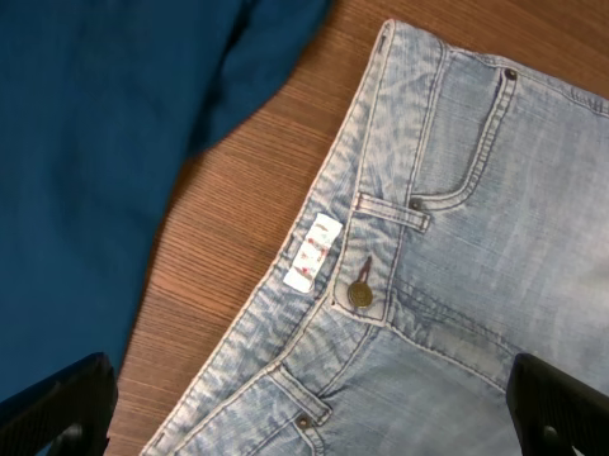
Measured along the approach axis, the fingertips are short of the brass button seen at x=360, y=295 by 16 cm.
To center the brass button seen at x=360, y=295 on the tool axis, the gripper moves 3 cm to the right and 9 cm down.
